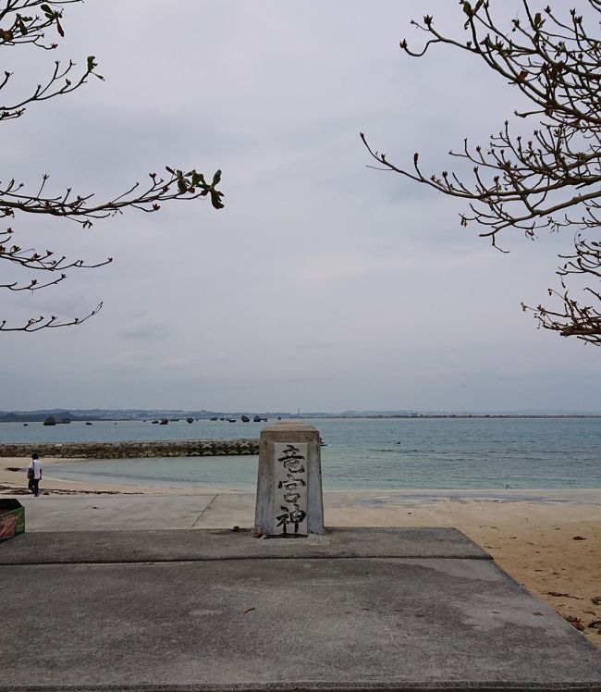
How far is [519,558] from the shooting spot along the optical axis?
330 inches

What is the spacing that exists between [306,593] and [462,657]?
1.64 meters

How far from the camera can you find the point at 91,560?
614 cm

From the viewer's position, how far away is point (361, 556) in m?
6.24

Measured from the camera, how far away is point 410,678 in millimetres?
3291

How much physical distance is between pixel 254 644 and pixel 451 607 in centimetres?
163

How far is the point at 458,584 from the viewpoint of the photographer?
5.29 m

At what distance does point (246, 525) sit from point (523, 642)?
5719 mm

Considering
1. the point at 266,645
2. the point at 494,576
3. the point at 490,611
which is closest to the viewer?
the point at 266,645

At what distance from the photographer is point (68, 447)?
1998 inches

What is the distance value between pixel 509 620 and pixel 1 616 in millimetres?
3645

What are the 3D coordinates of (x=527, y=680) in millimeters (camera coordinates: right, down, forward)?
(1223, 1801, 3289)

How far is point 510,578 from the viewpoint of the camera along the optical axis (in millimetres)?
5527

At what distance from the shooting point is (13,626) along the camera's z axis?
4195 mm

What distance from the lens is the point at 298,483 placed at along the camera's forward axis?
23.5 ft

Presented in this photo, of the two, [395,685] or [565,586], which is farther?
[565,586]

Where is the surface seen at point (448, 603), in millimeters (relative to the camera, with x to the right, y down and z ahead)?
(1141, 1979, 4691)

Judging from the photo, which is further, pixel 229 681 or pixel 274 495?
pixel 274 495

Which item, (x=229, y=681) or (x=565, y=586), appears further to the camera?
(x=565, y=586)

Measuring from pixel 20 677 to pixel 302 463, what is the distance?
419 cm

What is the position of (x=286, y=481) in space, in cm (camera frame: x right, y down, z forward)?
(-17, 159, 718)

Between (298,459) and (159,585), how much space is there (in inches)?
95.5

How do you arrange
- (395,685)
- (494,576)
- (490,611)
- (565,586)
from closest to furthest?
1. (395,685)
2. (490,611)
3. (494,576)
4. (565,586)
